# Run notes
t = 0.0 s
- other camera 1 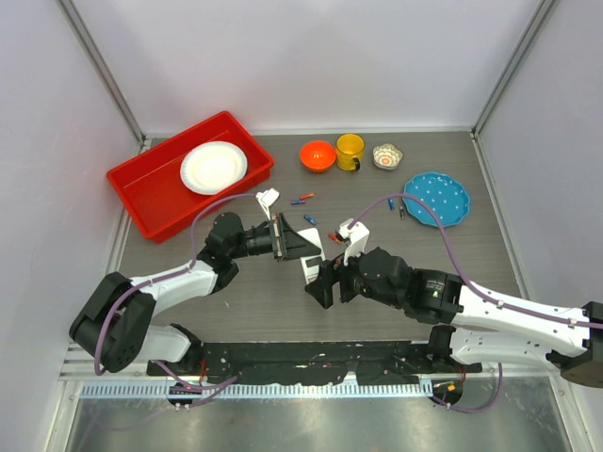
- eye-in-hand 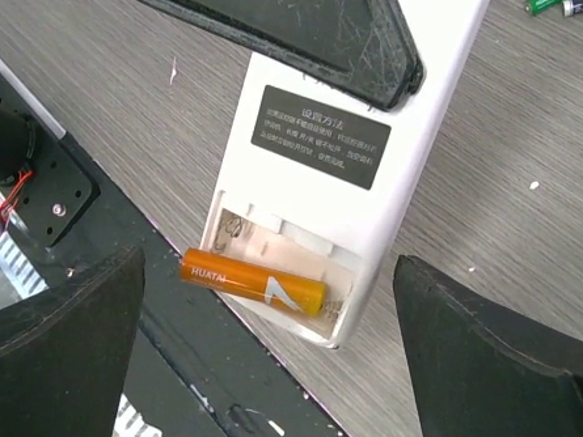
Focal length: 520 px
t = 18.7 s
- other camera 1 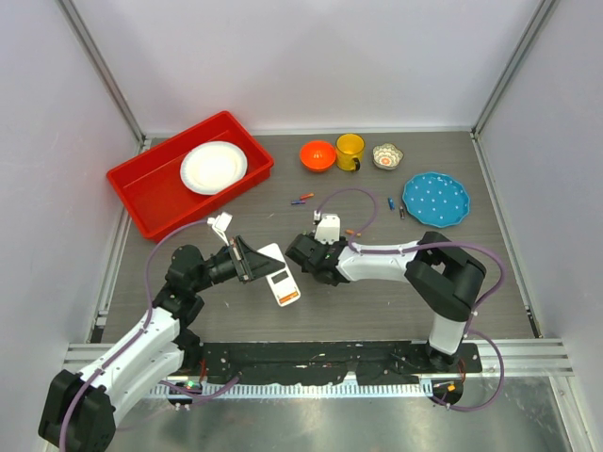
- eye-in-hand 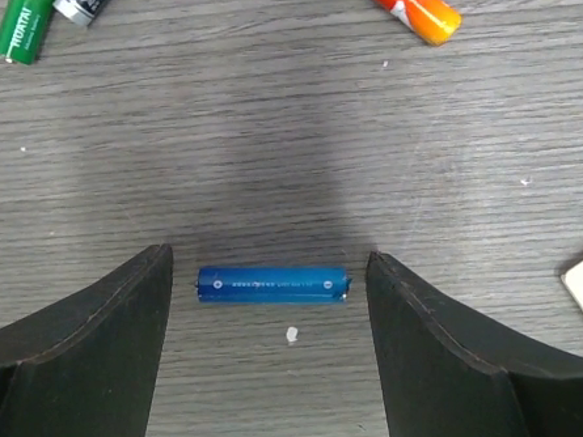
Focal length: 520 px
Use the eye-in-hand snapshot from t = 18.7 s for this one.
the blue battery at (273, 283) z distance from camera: 143 millimetres.
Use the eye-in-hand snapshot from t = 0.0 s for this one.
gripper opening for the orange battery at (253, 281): 10 millimetres.
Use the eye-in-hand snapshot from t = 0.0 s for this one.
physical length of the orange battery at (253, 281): 44 millimetres.
